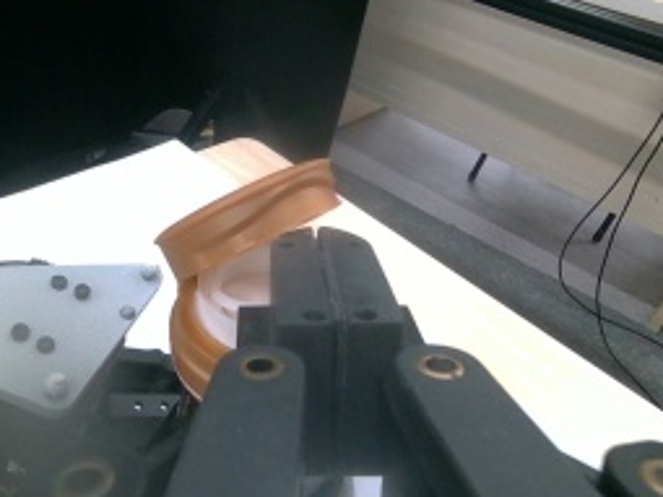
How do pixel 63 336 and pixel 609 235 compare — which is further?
pixel 609 235

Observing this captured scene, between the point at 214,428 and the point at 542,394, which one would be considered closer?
the point at 214,428

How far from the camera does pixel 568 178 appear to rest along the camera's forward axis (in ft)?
4.739

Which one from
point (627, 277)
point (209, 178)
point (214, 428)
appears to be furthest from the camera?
point (627, 277)

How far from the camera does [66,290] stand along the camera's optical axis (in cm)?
13.2

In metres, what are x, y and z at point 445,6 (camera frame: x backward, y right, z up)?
(-1.442, 0.280, 0.605)

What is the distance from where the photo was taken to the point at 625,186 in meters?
1.376

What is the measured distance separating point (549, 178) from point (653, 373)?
506mm

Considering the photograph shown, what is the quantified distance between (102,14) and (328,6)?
0.510 metres

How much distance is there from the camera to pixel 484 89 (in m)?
1.476

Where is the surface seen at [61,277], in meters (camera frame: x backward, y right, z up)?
(-0.132, -0.067, -0.007)

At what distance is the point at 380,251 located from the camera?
53.6cm

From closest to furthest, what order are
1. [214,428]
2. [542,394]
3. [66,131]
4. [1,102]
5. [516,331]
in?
1. [214,428]
2. [542,394]
3. [516,331]
4. [1,102]
5. [66,131]

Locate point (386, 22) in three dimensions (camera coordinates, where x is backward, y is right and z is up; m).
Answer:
(-1.564, 0.144, 0.621)

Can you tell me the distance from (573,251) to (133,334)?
154.1cm

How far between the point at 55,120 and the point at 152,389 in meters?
1.245

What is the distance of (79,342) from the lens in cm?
12.3

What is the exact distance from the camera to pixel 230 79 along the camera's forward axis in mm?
1378

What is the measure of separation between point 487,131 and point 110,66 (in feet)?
3.148

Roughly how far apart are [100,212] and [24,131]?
0.904 m

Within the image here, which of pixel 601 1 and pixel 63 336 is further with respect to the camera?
pixel 601 1

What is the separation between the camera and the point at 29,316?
0.405 ft

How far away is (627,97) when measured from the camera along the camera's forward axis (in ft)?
4.202
